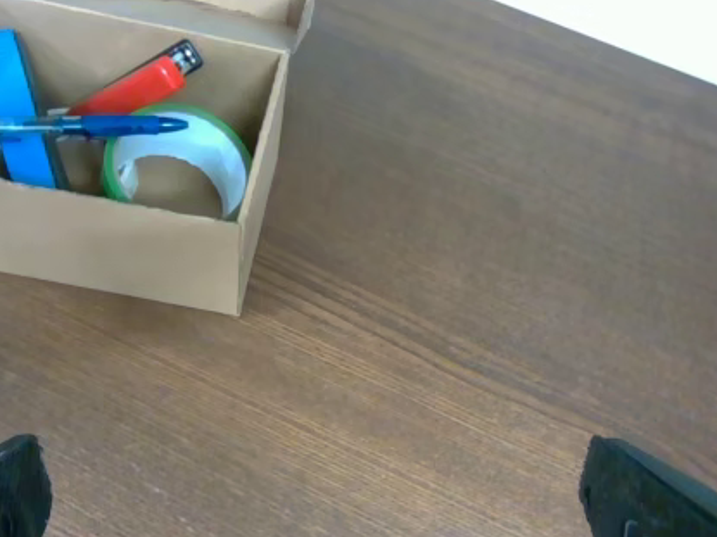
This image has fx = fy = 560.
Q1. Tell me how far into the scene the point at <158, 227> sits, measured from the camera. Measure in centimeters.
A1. 27.0 centimeters.

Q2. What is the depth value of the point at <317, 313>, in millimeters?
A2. 367 millimeters.

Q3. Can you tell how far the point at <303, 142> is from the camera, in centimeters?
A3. 43.9 centimeters.

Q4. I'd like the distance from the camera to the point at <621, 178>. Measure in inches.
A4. 19.4 inches.

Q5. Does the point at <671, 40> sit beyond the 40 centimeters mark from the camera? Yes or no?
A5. Yes.

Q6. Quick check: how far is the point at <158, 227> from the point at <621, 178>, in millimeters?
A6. 395 millimeters.

